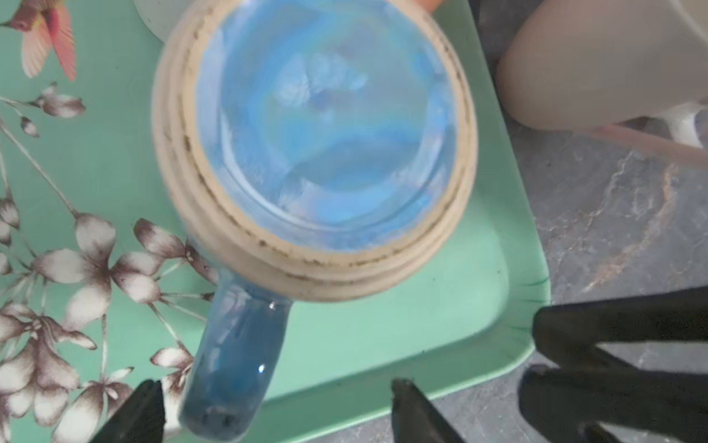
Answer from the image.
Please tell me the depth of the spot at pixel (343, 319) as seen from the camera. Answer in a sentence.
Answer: The image puts the spot at pixel (343, 319) at a depth of 204 millimeters.
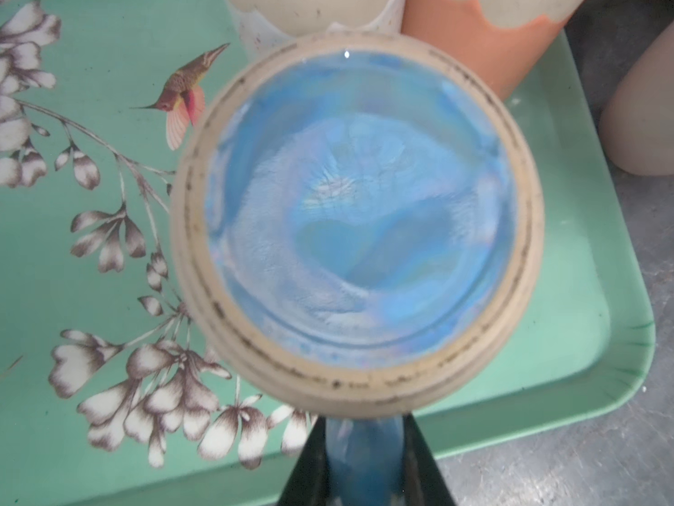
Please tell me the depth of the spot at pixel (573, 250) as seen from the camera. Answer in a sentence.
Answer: The image puts the spot at pixel (573, 250) at a depth of 172 millimeters.
